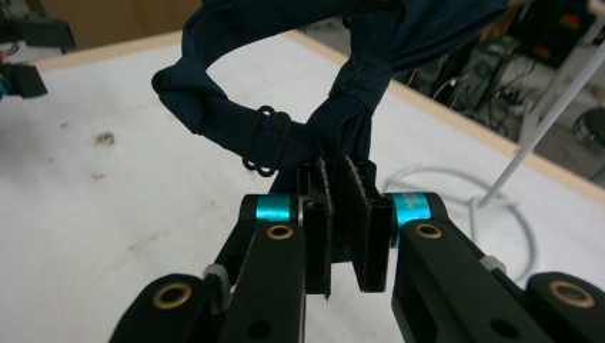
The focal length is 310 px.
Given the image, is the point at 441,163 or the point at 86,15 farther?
the point at 86,15

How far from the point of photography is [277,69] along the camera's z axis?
0.46m

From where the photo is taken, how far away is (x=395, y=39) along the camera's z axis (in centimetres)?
10.5

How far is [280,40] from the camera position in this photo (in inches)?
21.40

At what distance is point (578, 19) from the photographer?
1.93m

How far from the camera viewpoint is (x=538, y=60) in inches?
87.56

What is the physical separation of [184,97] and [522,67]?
2.71 metres

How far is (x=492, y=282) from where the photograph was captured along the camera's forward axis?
0.05 metres

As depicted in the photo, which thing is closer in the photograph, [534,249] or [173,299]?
[173,299]

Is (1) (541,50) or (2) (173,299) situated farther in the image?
(1) (541,50)

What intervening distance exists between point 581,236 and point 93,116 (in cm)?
50.4

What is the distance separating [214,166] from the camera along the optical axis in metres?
0.30

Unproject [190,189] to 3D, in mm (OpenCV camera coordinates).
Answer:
(-100, 16, 278)

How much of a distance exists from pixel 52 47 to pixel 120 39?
5.513ft

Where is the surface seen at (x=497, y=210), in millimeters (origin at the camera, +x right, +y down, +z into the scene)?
(185, 38, 292)

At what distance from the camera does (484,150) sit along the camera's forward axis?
0.36 metres

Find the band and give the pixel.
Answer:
(216, 117)

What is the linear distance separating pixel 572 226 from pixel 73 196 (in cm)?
44.7
